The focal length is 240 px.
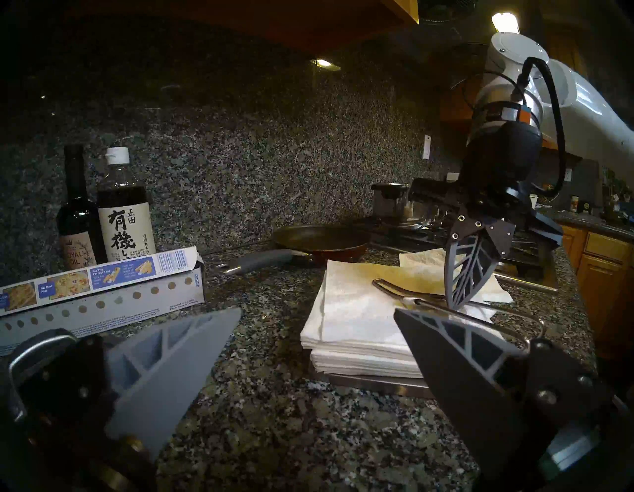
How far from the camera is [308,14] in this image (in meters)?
0.383

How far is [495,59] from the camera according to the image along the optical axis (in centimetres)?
21.4

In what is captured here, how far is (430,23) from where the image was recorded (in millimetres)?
624

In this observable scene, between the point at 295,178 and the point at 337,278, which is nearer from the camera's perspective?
the point at 337,278

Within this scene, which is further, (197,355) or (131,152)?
(131,152)

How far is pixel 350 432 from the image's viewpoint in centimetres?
15.3

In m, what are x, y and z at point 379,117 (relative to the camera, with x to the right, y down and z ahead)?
(0.218, -0.450, 0.801)

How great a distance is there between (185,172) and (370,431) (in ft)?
1.559

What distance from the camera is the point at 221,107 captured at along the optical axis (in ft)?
1.451

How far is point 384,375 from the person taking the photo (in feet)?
0.591

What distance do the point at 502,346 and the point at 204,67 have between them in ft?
1.841

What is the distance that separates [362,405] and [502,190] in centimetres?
20.7

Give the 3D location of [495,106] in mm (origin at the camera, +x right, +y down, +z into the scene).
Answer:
(179, -140, 206)

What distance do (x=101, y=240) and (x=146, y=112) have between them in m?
0.225

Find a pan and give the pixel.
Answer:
(320,241)

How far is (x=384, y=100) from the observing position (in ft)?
2.637

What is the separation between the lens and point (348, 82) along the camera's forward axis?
2.168ft

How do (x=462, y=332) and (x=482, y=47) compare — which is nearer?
(x=462, y=332)
